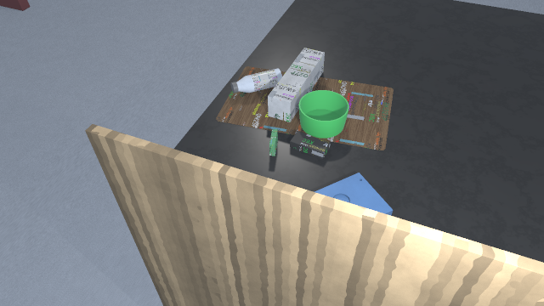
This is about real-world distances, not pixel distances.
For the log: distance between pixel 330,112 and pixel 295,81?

roughly 12.6 cm

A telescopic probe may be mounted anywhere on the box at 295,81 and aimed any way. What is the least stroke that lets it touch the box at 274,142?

roughly 7.7 cm

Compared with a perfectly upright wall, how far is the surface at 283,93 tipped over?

roughly 90 degrees

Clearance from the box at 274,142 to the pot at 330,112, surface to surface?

roughly 7.3 cm

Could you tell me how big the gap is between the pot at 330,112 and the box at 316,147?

roughly 1.7 cm

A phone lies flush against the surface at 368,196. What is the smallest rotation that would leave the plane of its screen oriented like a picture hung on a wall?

roughly 90 degrees

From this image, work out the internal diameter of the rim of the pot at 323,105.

roughly 12.0 cm

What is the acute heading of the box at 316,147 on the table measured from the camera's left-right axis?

roughly 29 degrees

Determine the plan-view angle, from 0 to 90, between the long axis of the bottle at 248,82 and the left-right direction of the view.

roughly 21 degrees

